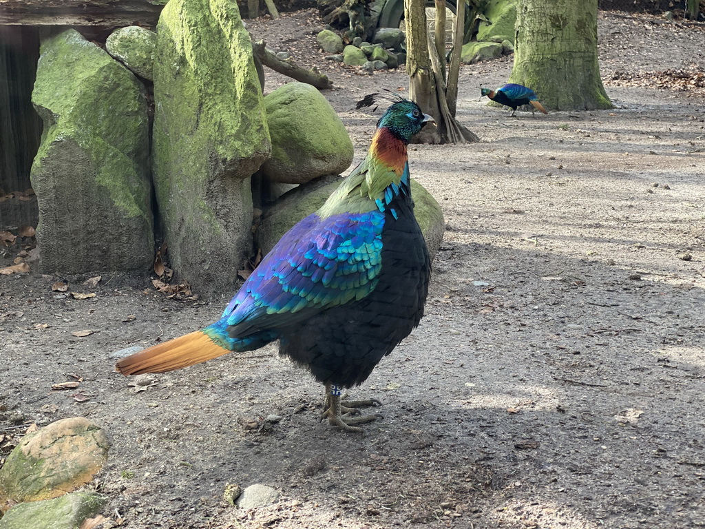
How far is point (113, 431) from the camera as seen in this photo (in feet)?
10.5

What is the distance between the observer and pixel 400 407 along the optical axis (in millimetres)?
3250

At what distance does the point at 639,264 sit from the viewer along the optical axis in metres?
5.10

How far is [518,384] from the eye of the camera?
3.40 meters

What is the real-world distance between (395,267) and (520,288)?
227 centimetres

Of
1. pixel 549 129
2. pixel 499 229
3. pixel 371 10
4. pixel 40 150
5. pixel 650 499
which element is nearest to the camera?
pixel 650 499

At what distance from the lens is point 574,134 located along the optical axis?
9.64 metres

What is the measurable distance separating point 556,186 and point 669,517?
520 centimetres

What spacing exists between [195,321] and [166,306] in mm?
356

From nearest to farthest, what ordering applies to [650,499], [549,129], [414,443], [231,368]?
[650,499] → [414,443] → [231,368] → [549,129]

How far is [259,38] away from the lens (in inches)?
642

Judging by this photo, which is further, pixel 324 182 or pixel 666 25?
pixel 666 25

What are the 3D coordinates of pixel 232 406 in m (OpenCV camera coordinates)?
(-0.55, 0.65, 3.34)

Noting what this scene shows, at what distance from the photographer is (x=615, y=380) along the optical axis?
3.41 m

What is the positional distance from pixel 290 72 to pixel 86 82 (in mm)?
4467

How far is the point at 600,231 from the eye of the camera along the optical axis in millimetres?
5816

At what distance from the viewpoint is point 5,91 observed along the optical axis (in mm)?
5562

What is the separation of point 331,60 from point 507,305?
1238 cm

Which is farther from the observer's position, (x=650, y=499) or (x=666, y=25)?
(x=666, y=25)

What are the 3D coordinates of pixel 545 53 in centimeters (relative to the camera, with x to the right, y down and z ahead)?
(293, -320, 1110)

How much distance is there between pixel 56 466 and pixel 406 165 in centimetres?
182

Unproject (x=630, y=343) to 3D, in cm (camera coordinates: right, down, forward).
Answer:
(147, 42, 386)

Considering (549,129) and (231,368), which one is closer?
(231,368)
